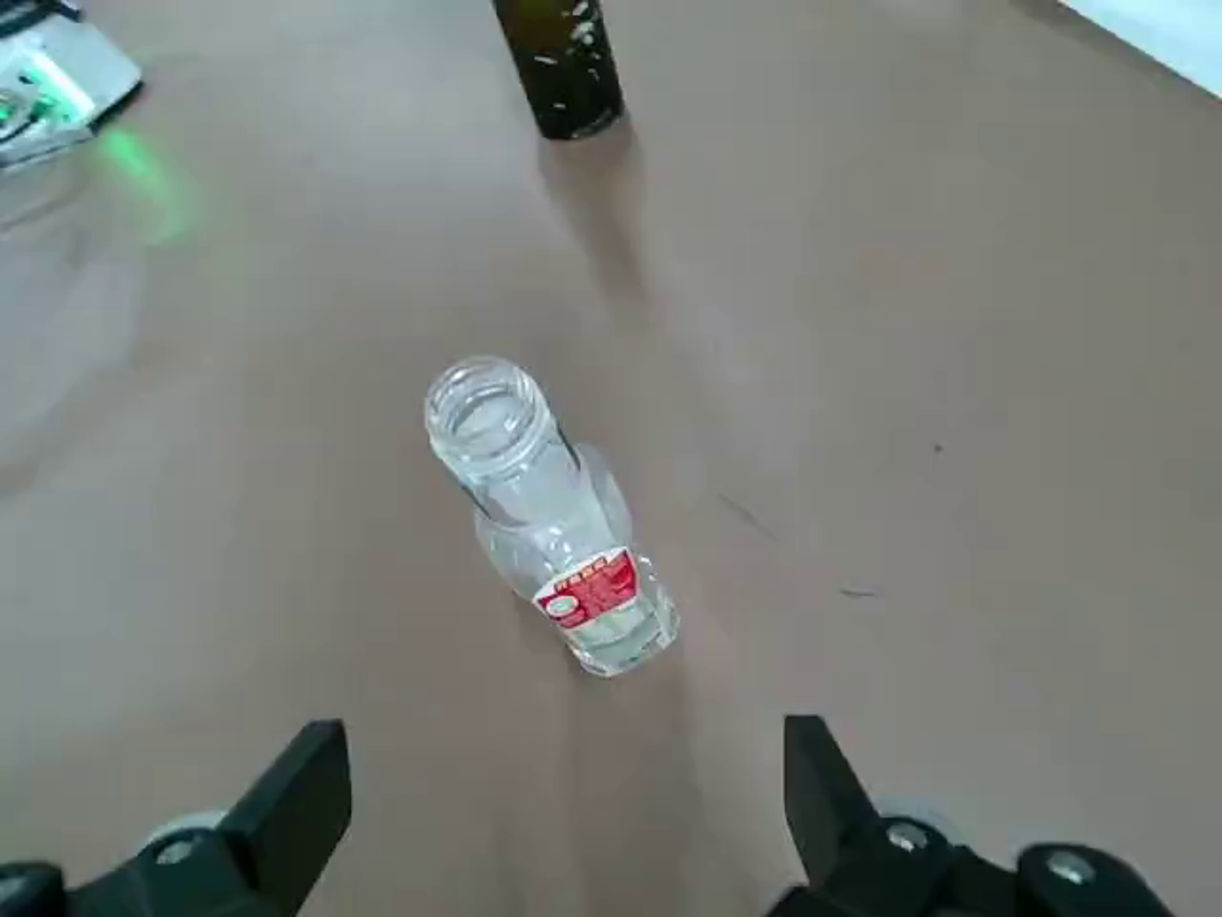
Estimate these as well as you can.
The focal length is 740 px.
- What would you say the width of the bottle at (554, 524) is, in metres? Just the number.
= 0.059
- What's the range from the camera to the bottle at (554, 524), in metres? Just the number.
= 0.276
